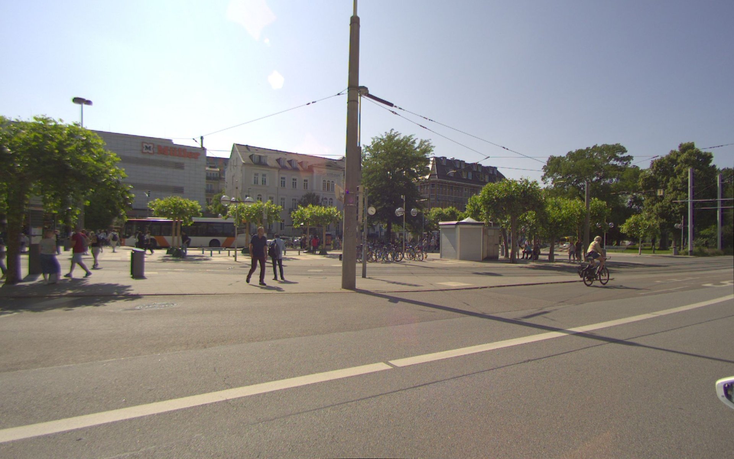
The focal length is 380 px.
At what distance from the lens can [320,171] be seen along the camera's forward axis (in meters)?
76.5

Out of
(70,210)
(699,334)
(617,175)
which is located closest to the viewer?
(699,334)

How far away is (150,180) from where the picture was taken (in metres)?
57.7

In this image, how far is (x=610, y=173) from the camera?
7072 centimetres

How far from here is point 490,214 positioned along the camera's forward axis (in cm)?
2492

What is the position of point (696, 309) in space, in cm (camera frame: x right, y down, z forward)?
(756, 172, 871)

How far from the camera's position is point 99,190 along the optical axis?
11187 mm

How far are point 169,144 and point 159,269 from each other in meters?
49.8

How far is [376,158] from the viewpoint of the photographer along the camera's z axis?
155 feet

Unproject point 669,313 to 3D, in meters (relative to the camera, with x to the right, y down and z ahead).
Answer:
(6.60, 1.71, 8.28)

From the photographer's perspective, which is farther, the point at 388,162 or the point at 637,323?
the point at 388,162

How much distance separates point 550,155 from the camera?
79.2m

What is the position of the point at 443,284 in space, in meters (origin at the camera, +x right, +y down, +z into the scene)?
(2.54, 1.72, 13.03)

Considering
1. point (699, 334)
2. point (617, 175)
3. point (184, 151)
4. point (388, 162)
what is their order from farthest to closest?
point (617, 175), point (184, 151), point (388, 162), point (699, 334)

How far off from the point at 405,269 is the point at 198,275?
9.73 meters

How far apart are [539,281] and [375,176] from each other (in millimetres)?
34136

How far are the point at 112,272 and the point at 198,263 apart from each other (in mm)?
5250

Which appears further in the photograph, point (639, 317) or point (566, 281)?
point (566, 281)

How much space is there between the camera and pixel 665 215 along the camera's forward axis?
54.5 m

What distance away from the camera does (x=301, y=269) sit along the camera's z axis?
59.6ft

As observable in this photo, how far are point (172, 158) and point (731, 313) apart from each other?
216 ft

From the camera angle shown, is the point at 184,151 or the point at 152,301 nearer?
the point at 152,301

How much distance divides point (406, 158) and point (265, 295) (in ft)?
129
